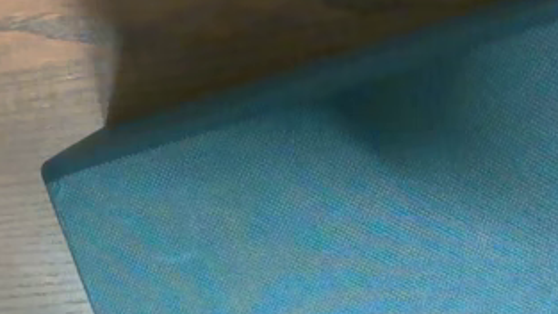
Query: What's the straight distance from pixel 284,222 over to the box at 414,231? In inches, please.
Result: 1.3 in.
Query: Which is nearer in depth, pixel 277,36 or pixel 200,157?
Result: Pixel 200,157.
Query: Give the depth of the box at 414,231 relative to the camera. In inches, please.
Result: 5.9 in.
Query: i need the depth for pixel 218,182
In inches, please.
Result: 5.6 in.
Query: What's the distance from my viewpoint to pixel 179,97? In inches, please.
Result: 8.7 in.
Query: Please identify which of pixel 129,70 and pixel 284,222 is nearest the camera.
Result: Pixel 284,222.
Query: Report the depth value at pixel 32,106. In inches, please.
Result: 8.5 in.
